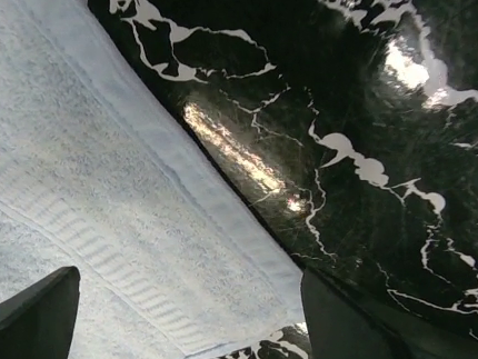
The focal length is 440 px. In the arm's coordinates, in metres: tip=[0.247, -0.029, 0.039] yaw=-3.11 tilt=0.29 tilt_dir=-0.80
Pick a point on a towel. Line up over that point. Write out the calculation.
Towel: pixel (6, 153)
Going straight down, the gripper lands at: (205, 220)
Gap right in the image ~ -0.079 m
Gap up in the image ~ 0.024 m
Image right, in the arm's axes = (cos(yaw), sin(yaw)) = (cos(-3.11), sin(-3.11)) = (-1.000, -0.032)
Image up, in the arm's axes = (-sin(yaw), cos(yaw)) = (0.032, -1.000)
Move = gap right * image right + gap up * image up = -0.079 * (-1.000, -0.032) + 0.024 * (0.032, -1.000) = (0.080, -0.021) m
Target = tip + move = (0.247, -0.029) + (0.080, -0.021) = (0.327, -0.050) m
Distance to move = sqrt(0.080**2 + (-0.021)**2) = 0.083 m
Already lined up (within 0.02 m)? 0.083 >= 0.02, so no
